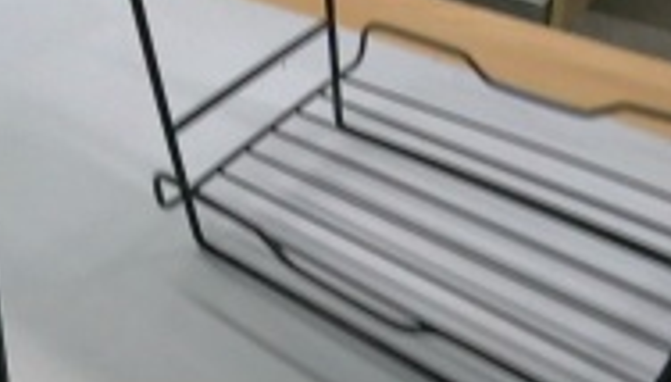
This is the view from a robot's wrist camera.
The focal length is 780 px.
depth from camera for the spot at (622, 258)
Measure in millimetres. 332 mm
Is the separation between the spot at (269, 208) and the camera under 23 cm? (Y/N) N
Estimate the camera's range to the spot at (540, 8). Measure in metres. 1.56 m
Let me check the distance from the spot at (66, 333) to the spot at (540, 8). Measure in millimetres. 1408 mm
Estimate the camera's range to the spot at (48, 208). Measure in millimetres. 378 mm
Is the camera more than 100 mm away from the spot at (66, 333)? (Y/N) Y
